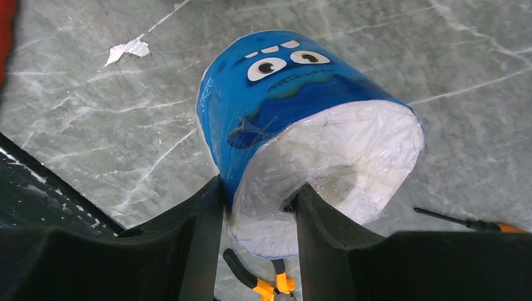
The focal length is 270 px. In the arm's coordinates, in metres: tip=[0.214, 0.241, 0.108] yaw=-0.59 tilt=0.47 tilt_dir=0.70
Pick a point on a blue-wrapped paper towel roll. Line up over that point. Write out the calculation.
Blue-wrapped paper towel roll: pixel (302, 122)
Spot straight below the gripper: (260, 183)
Error right in the image ≈ 0.014 m
Error up in the image ≈ 0.044 m
Image right, in the arm's axes = (cos(yaw), sin(yaw)) = (cos(-0.59), sin(-0.59)) = (0.831, -0.556)
Image up, in the arm's axes = (-sin(yaw), cos(yaw)) = (0.556, 0.831)
Move = error right × image right + error up × image up = 0.014 × (0.831, -0.556) + 0.044 × (0.556, 0.831) = (0.036, 0.029) m
Goal = tip + move = (0.214, 0.241) + (0.036, 0.029) = (0.250, 0.270) m
Length of the move = √(0.036² + 0.029²) = 0.046 m
Already lined up (within 0.02 m)? 0.046 ≥ 0.02, so no
